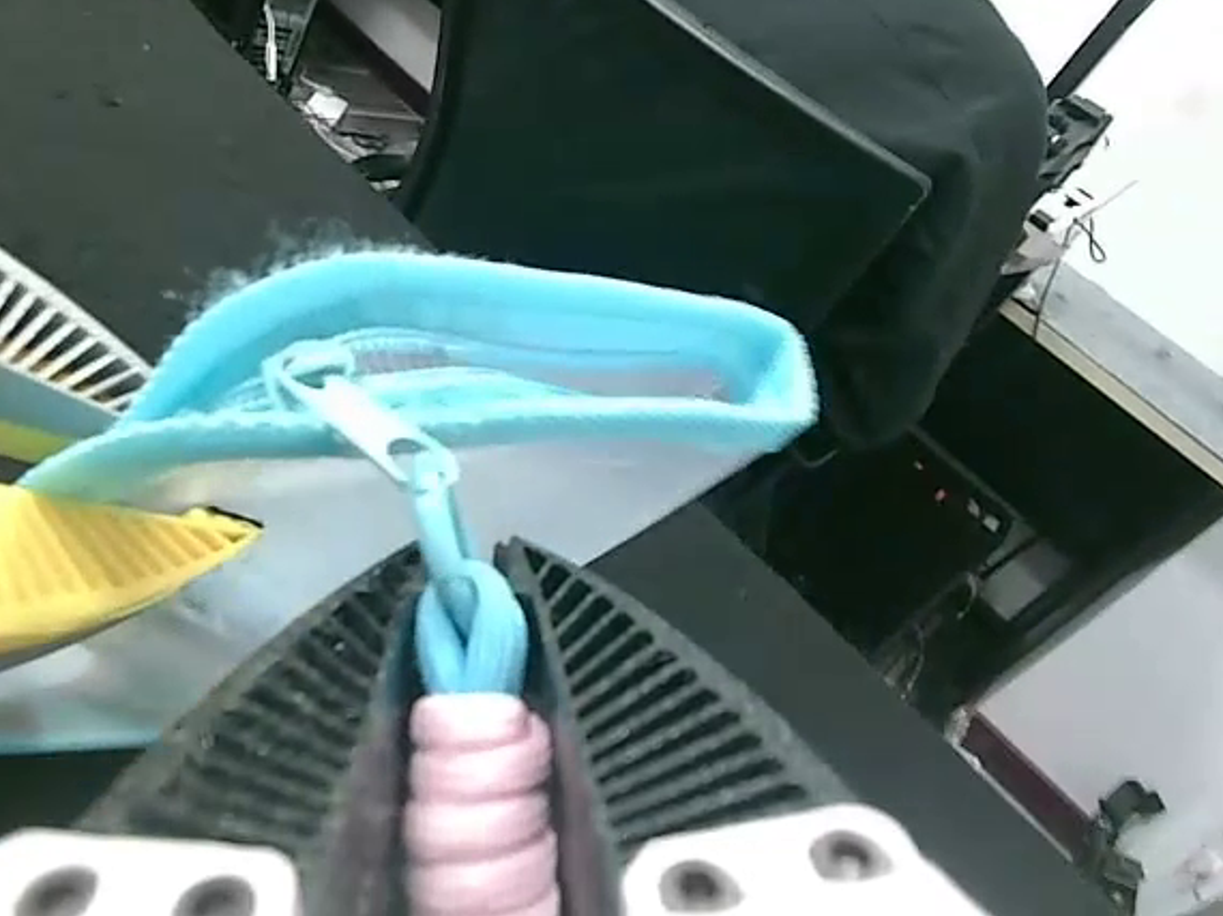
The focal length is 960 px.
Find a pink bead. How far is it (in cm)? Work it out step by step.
Location: (473, 790)
Endpoints: (406, 806), (548, 806)
Apparent size = 548 − 406 = 142 px
Actual size ≈ 1.5 cm
Distance from the camera = focal length × actual size / apparent size = 960 × 1.5 / 142 = 10.1 cm
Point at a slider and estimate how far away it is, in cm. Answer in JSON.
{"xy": [355, 417], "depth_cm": 14.5}
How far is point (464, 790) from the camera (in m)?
0.101
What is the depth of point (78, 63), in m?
0.528
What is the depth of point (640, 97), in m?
0.698
